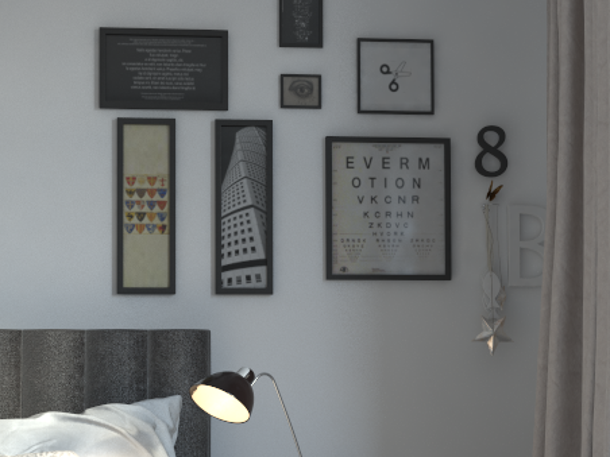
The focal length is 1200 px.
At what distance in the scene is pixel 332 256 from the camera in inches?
136

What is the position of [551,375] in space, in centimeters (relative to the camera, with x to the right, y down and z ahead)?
(62, 37, 298)

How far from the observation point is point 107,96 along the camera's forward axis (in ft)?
11.4

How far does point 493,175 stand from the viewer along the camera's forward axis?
3518 mm

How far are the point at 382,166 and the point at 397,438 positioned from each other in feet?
2.60

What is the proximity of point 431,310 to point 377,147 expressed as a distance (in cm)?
50

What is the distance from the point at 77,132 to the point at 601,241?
1.53 meters

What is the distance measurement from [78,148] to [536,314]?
4.61ft

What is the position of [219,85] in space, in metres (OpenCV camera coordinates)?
(-0.25, -0.41, 3.50)

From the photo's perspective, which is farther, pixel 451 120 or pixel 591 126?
pixel 451 120

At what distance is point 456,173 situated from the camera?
3.53m

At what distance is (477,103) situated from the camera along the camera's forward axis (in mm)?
3567

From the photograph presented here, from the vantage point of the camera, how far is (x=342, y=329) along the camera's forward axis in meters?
3.44

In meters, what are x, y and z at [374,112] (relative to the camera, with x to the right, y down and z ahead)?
(0.20, -0.33, 3.53)

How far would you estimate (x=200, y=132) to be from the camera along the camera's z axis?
3.49m

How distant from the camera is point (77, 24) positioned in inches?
138

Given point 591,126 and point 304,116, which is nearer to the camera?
point 591,126

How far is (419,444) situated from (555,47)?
1.16 metres

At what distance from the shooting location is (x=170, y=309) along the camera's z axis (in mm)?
3412

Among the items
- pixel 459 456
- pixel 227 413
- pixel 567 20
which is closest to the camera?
pixel 227 413

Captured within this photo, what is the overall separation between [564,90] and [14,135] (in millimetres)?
1529

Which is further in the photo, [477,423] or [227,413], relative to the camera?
[477,423]

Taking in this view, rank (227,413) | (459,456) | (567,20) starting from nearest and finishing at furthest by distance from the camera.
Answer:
(227,413), (567,20), (459,456)
